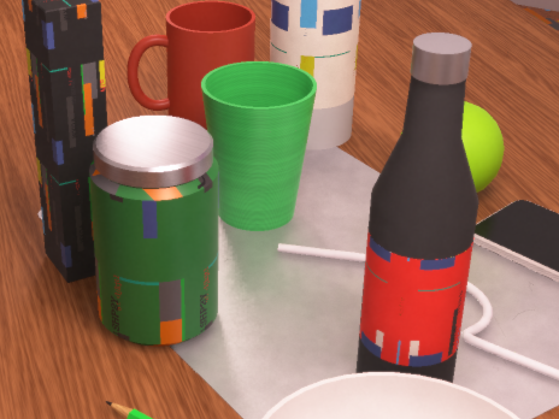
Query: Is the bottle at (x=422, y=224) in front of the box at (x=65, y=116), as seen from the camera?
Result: yes
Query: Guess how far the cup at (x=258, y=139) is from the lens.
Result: Its depth is about 812 mm.
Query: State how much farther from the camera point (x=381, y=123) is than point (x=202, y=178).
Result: Looks like 349 mm.
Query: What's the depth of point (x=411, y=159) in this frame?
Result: Depth: 609 mm.
